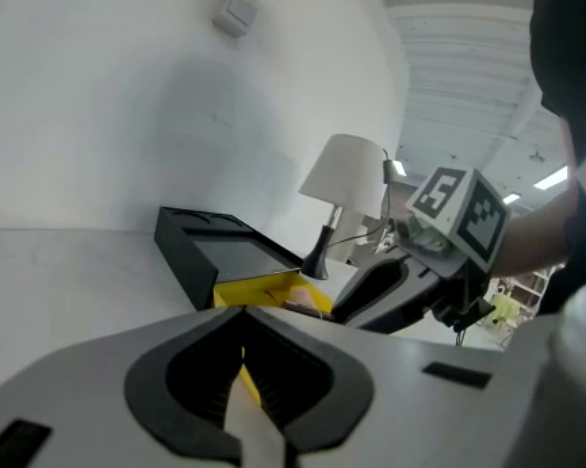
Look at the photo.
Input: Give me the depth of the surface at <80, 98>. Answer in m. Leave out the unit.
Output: 0.184
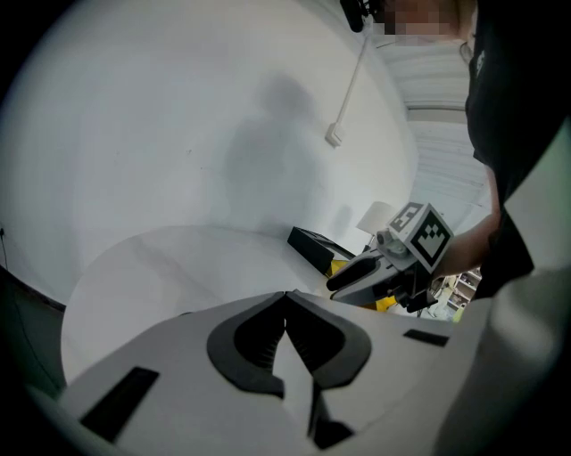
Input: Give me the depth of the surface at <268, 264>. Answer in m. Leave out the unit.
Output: 0.358
